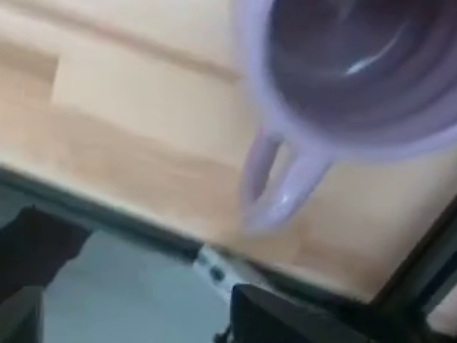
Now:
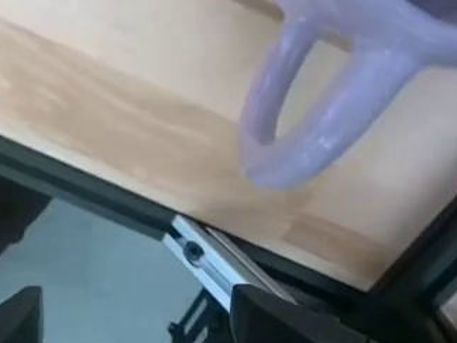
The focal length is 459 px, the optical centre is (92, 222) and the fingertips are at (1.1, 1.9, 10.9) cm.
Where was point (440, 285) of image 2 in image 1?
[425, 299]
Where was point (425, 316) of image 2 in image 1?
[412, 325]
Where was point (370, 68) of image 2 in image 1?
[296, 166]
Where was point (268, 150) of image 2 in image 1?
[254, 206]
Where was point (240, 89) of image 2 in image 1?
[243, 150]
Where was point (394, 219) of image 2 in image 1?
[387, 243]
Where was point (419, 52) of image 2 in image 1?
[323, 159]
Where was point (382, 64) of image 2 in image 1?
[302, 165]
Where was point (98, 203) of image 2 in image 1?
[137, 237]
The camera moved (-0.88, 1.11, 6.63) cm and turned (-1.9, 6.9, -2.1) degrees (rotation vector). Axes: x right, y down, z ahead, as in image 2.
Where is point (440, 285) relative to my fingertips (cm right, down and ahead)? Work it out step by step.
Match in image 1: (425, 299)
Lens distortion: small
With the camera's turn undone = (425, 299) rotated by (1.9, -6.9, 2.1) degrees = (343, 289)
Parallax in x = 343 - 440 = -97 px
Pixels from centre = 343 - 92 = 251 px
Depth = (focal length × move right - pixels from centre × move ahead) / parallax = (459 × (-0.88) - 251 × 6.63) / (-97) = (-403.92 - 1664.13) / (-97) = -2068.05 / (-97) = 21.3 cm
Right of the camera ≈ 16.4 cm
Down from the camera ≈ 3.0 cm
Offset = (right, down, depth) - fingertips = (16.4, 3.0, 21.3) - (1.1, 1.9, 10.9) = (15.3, 1.1, 10.4) cm
Between the fingers? no
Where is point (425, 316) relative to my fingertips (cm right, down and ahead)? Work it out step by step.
Match in image 1: (412, 325)
Lens distortion: small
With the camera's turn undone = (412, 325) rotated by (1.9, -6.9, 2.1) degrees = (331, 312)
Parallax in x = 331 - 425 = -94 px
Pixels from centre = 331 - 92 = 239 px
Depth = (focal length × move right - pixels from centre × move ahead) / parallax = (459 × (-0.88) - 239 × 6.63) / (-94) = (-403.92 - 1584.57) / (-94) = -1988.49 / (-94) = 21.2 cm
Right of the camera ≈ 15.6 cm
Down from the camera ≈ 4.4 cm
Offset = (right, down, depth) - fingertips = (15.6, 4.4, 21.2) - (1.1, 1.9, 10.9) = (14.5, 2.5, 10.3) cm
Between the fingers? no
